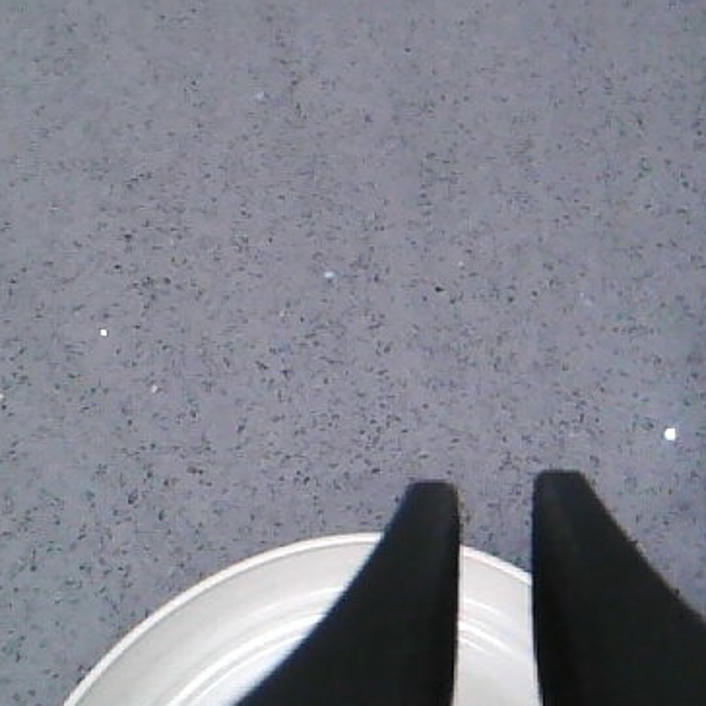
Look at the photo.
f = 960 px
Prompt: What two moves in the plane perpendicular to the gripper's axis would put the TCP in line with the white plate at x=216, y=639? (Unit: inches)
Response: 3.3 left / 5.5 down

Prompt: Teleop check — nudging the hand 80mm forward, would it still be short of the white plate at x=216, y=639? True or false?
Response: true

